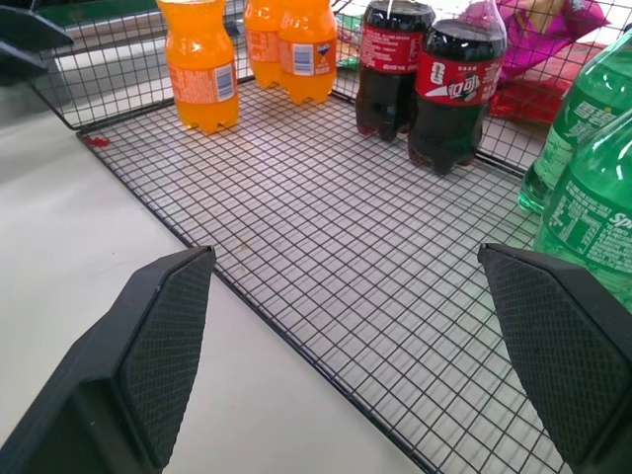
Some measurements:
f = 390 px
**Question:** What's nearer the camera in this picture, the spot at (x=439, y=340) or the spot at (x=317, y=195)?
(A) the spot at (x=439, y=340)
(B) the spot at (x=317, y=195)
**Answer:** (A) the spot at (x=439, y=340)

**Question:** Quick one: the spot at (x=397, y=459) nearer the lens than the spot at (x=374, y=95)?
(A) No
(B) Yes
**Answer:** (B) Yes

**Question:** Say whether the spot at (x=356, y=429) is located less than 34 cm from the camera that shot this.
(A) No
(B) Yes
**Answer:** (B) Yes

**Question:** How far does the spot at (x=560, y=214) lie from the point of view of this shot?
(A) 5.9 cm
(B) 18.4 cm
(C) 3.3 cm
(D) 10.4 cm
**Answer:** (B) 18.4 cm

**Question:** Checking: how far is the spot at (x=491, y=83) from my camera right now?
(A) 29.0 cm
(B) 114.8 cm
(C) 57.7 cm
**Answer:** (A) 29.0 cm

**Question:** How much is the distance from the spot at (x=560, y=214) to the spot at (x=374, y=95)?
(A) 40.0 cm
(B) 11.2 cm
(C) 21.2 cm
**Answer:** (C) 21.2 cm

